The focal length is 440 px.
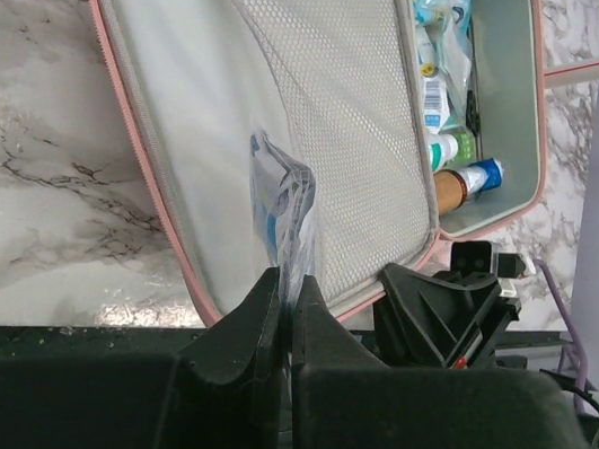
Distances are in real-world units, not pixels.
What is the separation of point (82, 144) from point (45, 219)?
5.2cm

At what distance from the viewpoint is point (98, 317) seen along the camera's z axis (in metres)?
0.297

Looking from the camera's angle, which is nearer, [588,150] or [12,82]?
[12,82]

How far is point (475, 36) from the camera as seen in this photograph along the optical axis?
511mm

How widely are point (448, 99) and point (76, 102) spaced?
1.099 feet

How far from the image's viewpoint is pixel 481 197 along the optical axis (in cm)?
48.8

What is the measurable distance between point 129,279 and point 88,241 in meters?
0.037

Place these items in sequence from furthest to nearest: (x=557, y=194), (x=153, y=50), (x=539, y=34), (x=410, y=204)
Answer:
(x=557, y=194) > (x=539, y=34) > (x=410, y=204) > (x=153, y=50)

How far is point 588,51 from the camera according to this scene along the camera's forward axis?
0.770 meters

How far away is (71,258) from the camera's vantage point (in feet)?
0.933

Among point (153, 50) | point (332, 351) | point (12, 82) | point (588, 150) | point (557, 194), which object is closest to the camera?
point (332, 351)

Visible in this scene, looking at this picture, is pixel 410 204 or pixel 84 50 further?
pixel 410 204

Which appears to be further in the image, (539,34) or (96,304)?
(539,34)

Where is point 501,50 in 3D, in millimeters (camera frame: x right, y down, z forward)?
(226, -195, 489)

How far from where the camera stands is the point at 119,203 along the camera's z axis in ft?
0.985

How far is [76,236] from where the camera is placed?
0.936ft

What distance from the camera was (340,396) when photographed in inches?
1.26

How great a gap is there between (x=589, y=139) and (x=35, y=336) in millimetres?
897

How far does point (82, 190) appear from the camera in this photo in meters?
0.286

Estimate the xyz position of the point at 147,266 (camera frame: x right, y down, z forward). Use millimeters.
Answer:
(-108, 30, 315)

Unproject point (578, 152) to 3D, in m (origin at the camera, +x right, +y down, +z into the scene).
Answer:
(0.491, -0.126, 0.765)

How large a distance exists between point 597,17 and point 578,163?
0.270 meters

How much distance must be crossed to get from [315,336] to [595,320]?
885 mm
